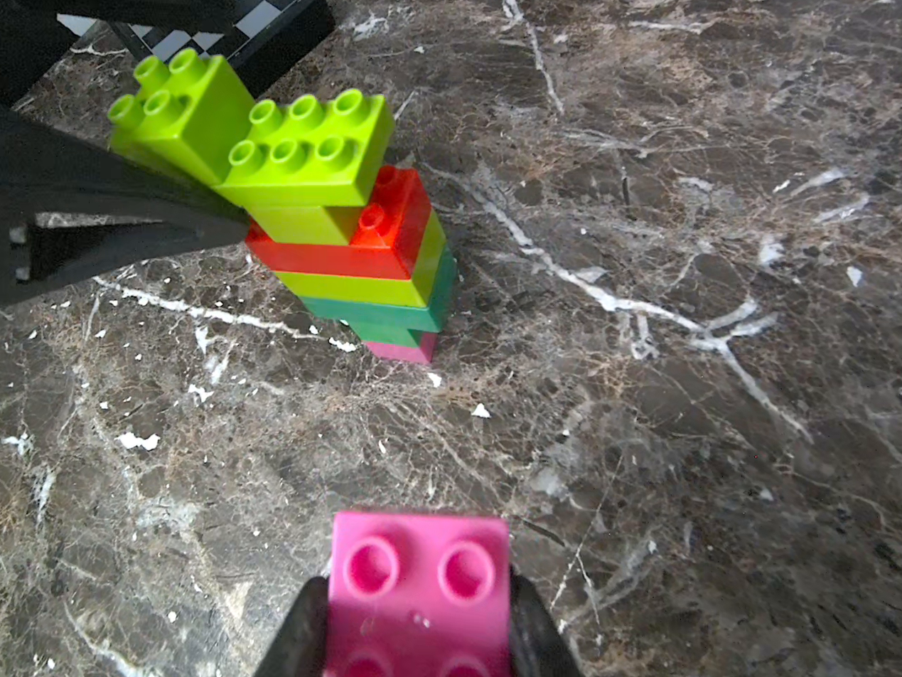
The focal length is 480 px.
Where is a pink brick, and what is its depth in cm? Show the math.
Pixel: (415, 673)
Edge pixels: (328, 620), (507, 627)
Size in pixels = √((507 - 328)² + (627 - 620)²) = 179 px
True size ≈ 3.0 cm
Depth = focal length · true size / size in pixels = 480 · 3.0 / 179 = 8.0 cm
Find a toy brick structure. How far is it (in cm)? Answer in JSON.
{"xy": [349, 237], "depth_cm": 16.0}
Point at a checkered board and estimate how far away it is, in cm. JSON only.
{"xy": [283, 18], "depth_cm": 37.6}
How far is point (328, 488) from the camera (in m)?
0.23
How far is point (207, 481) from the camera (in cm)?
25.5
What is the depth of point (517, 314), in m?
0.24
